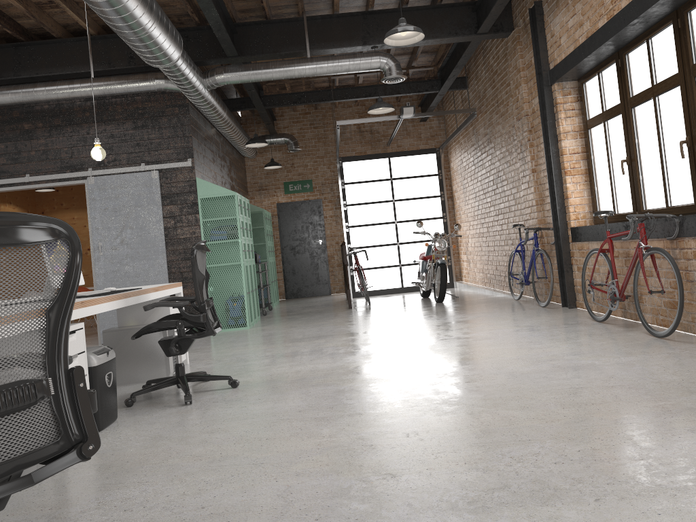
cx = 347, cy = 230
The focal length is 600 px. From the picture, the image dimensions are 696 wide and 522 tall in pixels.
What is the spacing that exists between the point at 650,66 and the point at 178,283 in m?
4.66

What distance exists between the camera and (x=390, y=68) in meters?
7.57

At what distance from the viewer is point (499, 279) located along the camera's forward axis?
1002 centimetres

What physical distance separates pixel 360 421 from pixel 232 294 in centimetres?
549

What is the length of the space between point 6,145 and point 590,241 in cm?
743

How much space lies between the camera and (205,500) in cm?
232

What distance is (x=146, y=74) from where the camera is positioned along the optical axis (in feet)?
24.7

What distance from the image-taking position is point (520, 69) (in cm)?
775

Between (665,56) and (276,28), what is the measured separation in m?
4.78

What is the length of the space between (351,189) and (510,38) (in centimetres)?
580

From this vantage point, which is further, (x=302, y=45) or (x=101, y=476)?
(x=302, y=45)

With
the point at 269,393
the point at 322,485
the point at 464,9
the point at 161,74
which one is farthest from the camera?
the point at 464,9

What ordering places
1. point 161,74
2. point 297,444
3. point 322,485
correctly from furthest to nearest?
point 161,74 > point 297,444 > point 322,485

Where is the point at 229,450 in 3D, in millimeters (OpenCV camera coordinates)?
(-574, 1064, 2915)

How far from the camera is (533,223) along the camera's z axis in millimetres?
7863

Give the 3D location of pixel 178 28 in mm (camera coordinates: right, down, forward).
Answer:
(-2209, -2635, 7841)

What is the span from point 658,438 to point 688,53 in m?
3.47

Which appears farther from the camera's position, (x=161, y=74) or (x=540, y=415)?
(x=161, y=74)

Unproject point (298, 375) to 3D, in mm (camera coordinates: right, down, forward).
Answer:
(-374, 1102, 4573)

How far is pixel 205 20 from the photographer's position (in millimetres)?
8230

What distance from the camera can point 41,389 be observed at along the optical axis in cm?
156

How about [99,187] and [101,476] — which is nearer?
[101,476]

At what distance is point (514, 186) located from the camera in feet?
28.5
